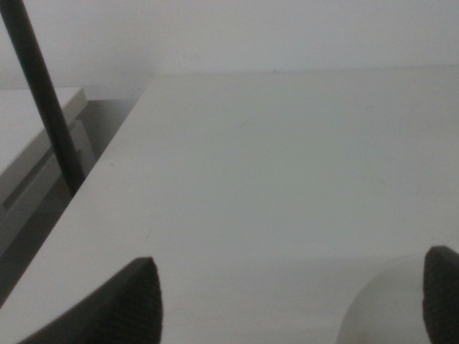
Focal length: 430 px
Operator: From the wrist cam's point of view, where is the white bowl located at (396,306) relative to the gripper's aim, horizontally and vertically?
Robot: Right by 7 centimeters / down by 10 centimeters
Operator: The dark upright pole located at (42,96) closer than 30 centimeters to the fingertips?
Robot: Nope
